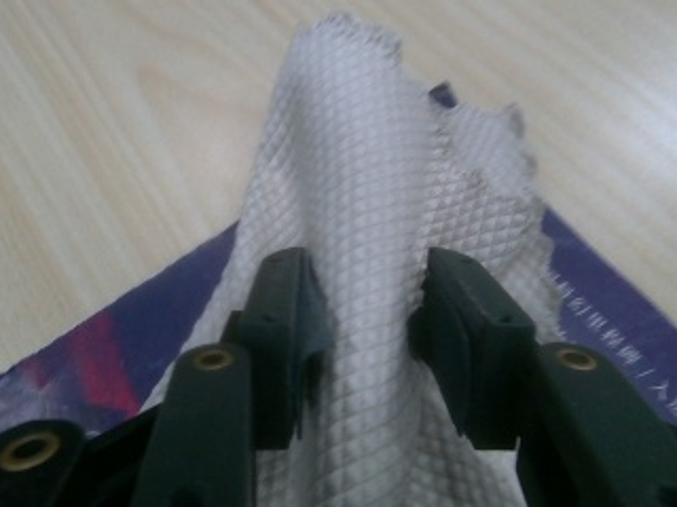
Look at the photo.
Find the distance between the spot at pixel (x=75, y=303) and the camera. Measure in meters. 0.122 m
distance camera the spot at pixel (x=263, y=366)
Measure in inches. 2.6 in
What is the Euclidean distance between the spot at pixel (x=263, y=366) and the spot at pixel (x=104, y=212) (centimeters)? 9.2 cm
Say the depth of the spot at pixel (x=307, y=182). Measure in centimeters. 9.9 cm
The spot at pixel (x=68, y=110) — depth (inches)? 5.8 in
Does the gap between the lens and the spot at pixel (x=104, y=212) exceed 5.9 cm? Yes
